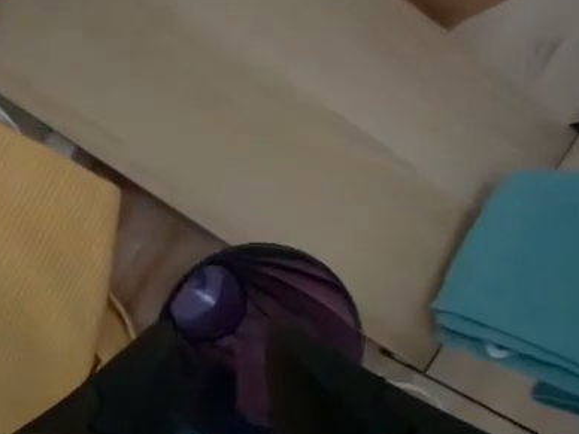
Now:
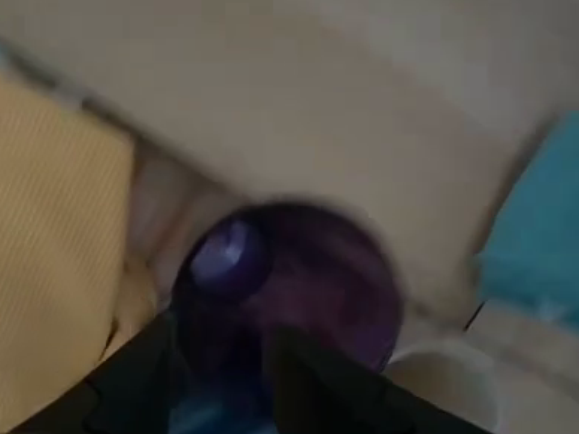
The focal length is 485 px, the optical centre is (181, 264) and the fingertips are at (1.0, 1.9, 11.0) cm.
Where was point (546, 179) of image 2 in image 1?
[492, 234]
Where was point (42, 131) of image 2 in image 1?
[35, 177]
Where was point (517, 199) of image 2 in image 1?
[466, 252]
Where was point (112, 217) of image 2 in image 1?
[98, 258]
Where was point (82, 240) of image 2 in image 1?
[69, 279]
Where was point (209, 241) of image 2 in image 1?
[188, 283]
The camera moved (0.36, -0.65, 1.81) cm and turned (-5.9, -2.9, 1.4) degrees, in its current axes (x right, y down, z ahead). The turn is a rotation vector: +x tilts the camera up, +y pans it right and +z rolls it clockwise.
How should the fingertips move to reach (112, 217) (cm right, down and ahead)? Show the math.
Same point in image 1: (98, 258)
Lens distortion: small
Corrected for the turn = (98, 258) rotated by (5.9, 2.9, -1.4) degrees = (122, 210)
Shift in x = 122 - 112 = 10 px
Pixels from centre = 122 - 181 = -59 px
Depth = (focal length * move right - pixels from centre * move ahead) / shift = (485 * 0.36 - (-59) * 1.81) / 10 = (174.6 - (-106.79)) / 10 = 281.39 / 10 = 28.1 cm
Right of the camera = (x - centre x) * depth / focal length = (112 - 181) * 28.1 / 485 = -4.0 cm
Down from the camera = (y - centre y) * depth / focal length = (217 - 264) * 28.1 / 485 = -2.7 cm
From the fingertips = (right, down, depth) - fingertips = (-4.0, -2.7, 28.1) - (1.0, 1.9, 11.0) = (-5.0, -4.6, 17.1) cm
Between the fingers? no
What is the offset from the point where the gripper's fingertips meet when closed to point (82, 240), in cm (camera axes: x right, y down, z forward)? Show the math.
Same point in image 1: (69, 279)
Lens distortion: small
Corrected for the turn = (69, 279) rotated by (5.9, 2.9, -1.4) degrees = (94, 232)
Shift in x = 94 - 82 = 12 px
Pixels from centre = 94 - 181 = -87 px
Depth = (focal length * move right - pixels from centre * move ahead) / shift = (485 * 0.36 - (-87) * 1.81) / 12 = (174.6 - (-157.47)) / 12 = 332.07 / 12 = 27.7 cm
Right of the camera = (x - centre x) * depth / focal length = (82 - 181) * 27.7 / 485 = -5.7 cm
Down from the camera = (y - centre y) * depth / focal length = (240 - 264) * 27.7 / 485 = -1.4 cm
From the fingertips = (right, down, depth) - fingertips = (-5.7, -1.4, 27.7) - (1.0, 1.9, 11.0) = (-6.7, -3.3, 16.7) cm
Between the fingers? no
